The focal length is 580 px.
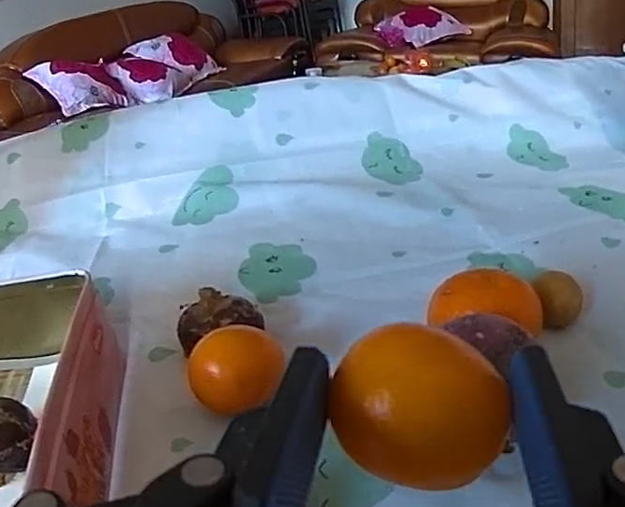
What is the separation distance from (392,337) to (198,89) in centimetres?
283.4

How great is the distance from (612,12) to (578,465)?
14.609 ft

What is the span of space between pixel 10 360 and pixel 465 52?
127.27 inches

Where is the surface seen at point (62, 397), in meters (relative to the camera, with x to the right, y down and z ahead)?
(-0.087, 0.049, 0.178)

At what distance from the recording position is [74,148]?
440mm

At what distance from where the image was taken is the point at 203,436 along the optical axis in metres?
0.212

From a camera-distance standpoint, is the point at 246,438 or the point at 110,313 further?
the point at 110,313

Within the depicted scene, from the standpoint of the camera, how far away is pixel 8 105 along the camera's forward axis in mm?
2169

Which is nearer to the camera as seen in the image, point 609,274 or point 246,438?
point 246,438

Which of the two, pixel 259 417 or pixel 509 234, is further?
pixel 509 234

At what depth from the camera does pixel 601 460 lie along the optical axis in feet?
0.250

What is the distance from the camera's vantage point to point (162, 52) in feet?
9.367

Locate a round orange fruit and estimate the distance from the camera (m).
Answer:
(420, 405), 0.105 m

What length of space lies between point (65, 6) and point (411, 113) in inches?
121.49

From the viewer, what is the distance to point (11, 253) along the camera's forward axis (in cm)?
37.7

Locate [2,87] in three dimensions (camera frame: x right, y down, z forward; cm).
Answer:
(-141.0, -69.3, 219.5)

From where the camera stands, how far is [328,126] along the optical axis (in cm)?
45.7

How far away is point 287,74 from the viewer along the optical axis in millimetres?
3270
